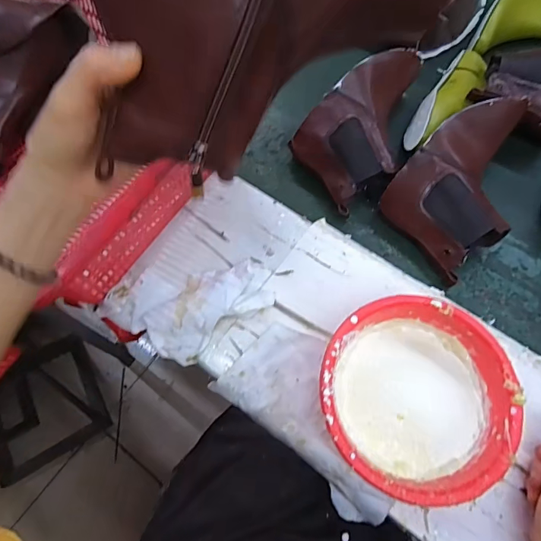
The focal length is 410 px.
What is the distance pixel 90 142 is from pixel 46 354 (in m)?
1.11

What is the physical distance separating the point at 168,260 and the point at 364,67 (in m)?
0.40

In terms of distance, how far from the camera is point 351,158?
0.58 meters

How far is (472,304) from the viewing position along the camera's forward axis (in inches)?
21.27

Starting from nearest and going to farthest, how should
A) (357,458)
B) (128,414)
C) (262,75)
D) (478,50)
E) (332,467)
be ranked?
(262,75), (357,458), (332,467), (478,50), (128,414)

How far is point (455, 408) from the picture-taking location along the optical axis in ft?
1.47

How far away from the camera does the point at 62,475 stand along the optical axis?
113.8 cm

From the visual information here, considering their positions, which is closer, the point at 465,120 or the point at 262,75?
the point at 262,75

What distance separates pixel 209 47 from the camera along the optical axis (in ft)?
0.73

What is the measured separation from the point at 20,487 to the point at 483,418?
119.2cm

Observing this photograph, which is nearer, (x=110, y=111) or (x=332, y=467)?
(x=110, y=111)

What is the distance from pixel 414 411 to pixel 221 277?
269 millimetres

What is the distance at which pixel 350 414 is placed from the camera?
446 mm

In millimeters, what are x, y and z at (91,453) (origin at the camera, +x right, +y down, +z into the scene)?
(-490, 498, 1163)

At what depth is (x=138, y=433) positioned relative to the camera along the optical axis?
1.21m

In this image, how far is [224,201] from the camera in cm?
57.1

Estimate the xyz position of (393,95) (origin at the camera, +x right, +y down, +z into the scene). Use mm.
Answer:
(192, -275, 616)

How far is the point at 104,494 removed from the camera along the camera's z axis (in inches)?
45.07

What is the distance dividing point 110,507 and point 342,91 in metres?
1.18

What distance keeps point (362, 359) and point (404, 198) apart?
229mm

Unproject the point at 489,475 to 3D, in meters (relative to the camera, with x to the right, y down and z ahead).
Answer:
(0.200, 0.187, 0.381)

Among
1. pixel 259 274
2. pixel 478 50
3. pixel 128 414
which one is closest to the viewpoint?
pixel 259 274
